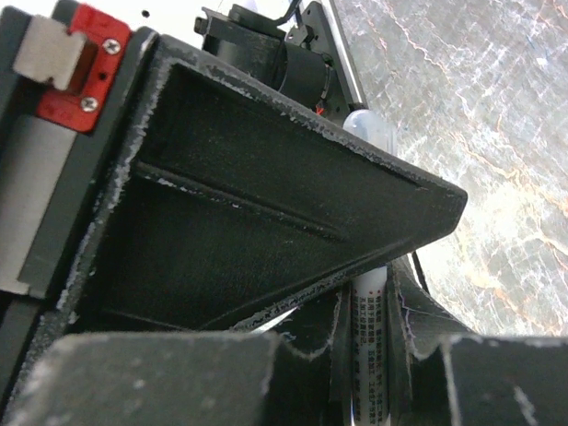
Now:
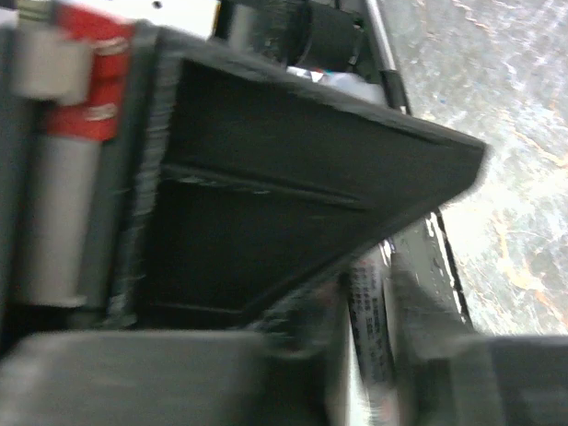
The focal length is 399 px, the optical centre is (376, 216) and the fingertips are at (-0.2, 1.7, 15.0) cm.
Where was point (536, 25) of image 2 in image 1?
[481, 63]
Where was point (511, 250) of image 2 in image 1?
[471, 254]
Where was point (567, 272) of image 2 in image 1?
[519, 268]
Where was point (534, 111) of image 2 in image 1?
[483, 133]
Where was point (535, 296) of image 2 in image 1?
[494, 293]
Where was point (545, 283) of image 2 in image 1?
[502, 280]
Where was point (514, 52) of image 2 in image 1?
[464, 85]
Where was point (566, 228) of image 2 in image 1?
[516, 230]
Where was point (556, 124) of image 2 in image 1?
[502, 143]
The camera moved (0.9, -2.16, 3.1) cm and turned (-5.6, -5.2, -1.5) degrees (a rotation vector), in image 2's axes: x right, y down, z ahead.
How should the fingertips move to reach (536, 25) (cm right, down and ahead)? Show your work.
In image 1: (481, 63)
Lens distortion: small, but there's too little parallax to triangulate reliably
Estimated depth ≈ 26.0 cm
Right of the camera = (x − centre x) × depth ÷ focal length = (536 − 376) × 26.0 ÷ 399 = 10.4 cm
Down from the camera = (y − centre y) × depth ÷ focal length = (25 − 216) × 26.0 ÷ 399 = -12.4 cm
From the fingertips = (right, down, depth) − fingertips = (10.4, -12.4, 26.0) − (-0.2, 1.7, 15.0) = (10.6, -14.1, 11.0) cm
Between the fingers? no
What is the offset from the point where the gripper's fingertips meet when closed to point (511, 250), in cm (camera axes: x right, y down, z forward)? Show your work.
In image 1: (471, 254)
Lens distortion: small
Without the rotation = (471, 254) rotated by (5.6, 5.2, 1.5) degrees = (509, 218)
Parallax in y = 218 − 250 = -32 px
Pixels from centre = 218 − 216 = 2 px
Depth = (focal length × move down − pixels from centre × move ahead) ÷ parallax = (399 × (-2.16) − 2 × 3.1) ÷ (-32) = (-861.84 − 6.2) ÷ (-32) = -868.04 ÷ (-32) = 27.1 cm
Right of the camera = (x − centre x) × depth ÷ focal length = (511 − 376) × 27.1 ÷ 399 = 9.2 cm
Down from the camera = (y − centre y) × depth ÷ focal length = (250 − 216) × 27.1 ÷ 399 = 2.3 cm
From the fingertips = (right, down, depth) − fingertips = (9.2, 2.3, 27.1) − (-0.2, 1.7, 15.0) = (9.4, 0.6, 12.1) cm
Between the fingers? no
